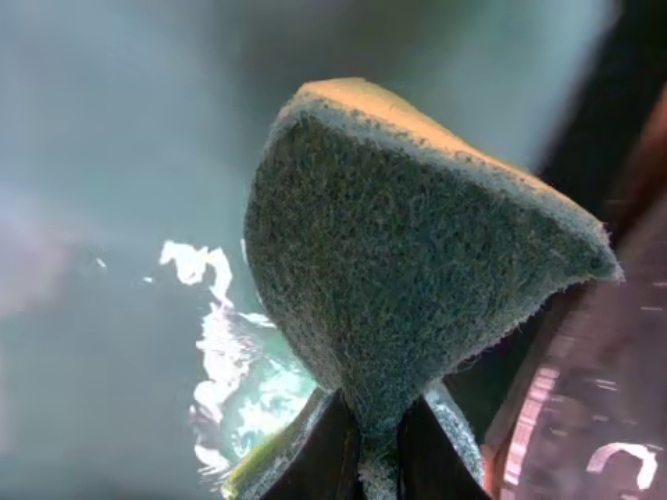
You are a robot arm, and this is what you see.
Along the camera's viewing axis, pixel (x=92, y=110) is 14 cm out.
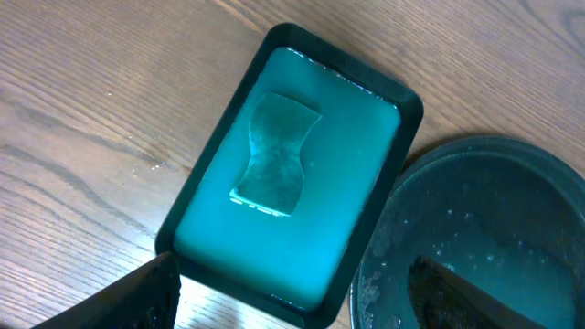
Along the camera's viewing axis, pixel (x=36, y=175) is 29 cm out.
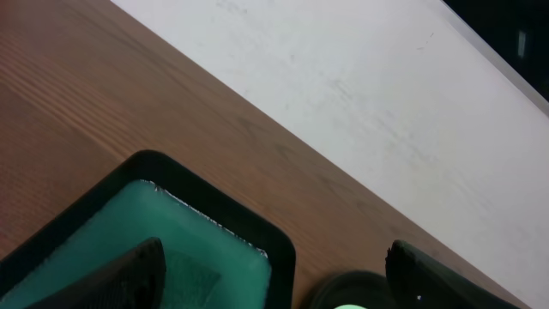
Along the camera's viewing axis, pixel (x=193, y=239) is 27 cm out.
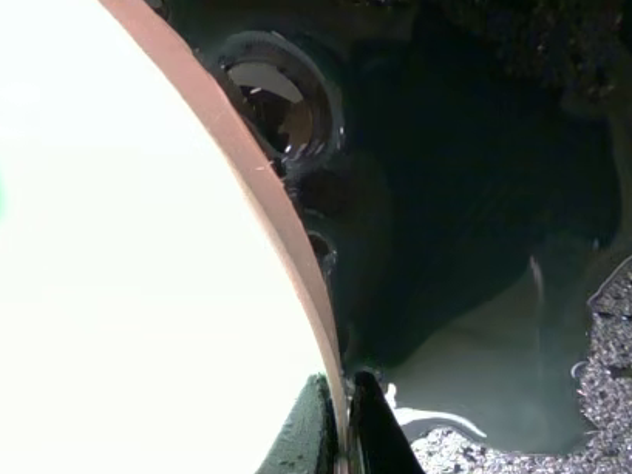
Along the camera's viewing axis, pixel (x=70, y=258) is 12 cm out.
